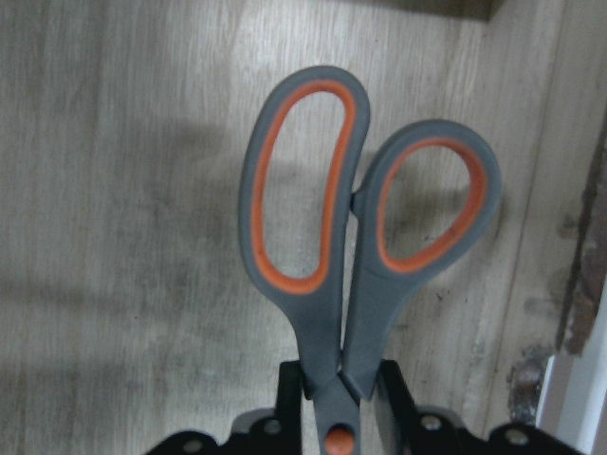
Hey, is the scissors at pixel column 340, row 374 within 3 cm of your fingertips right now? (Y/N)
Y
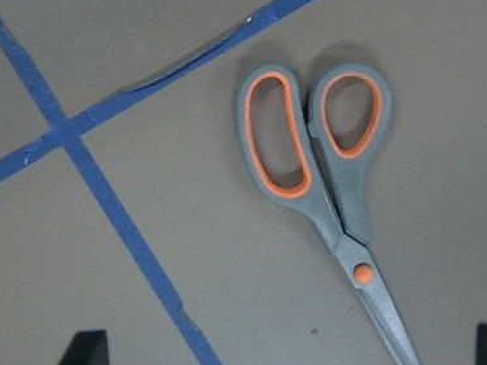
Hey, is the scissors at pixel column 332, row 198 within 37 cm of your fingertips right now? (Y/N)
Y
